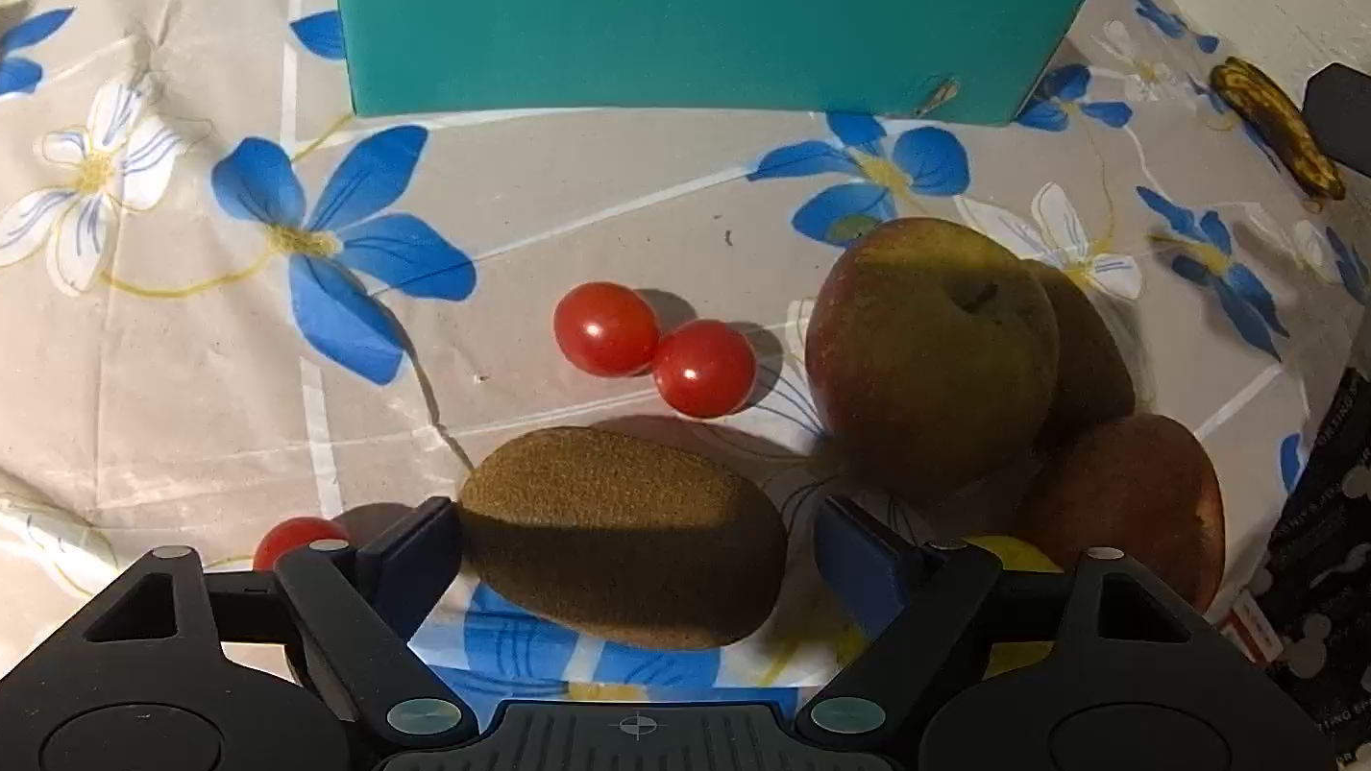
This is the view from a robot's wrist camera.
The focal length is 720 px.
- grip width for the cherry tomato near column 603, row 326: 2.7 centimeters
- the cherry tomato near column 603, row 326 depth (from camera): 18.3 centimeters
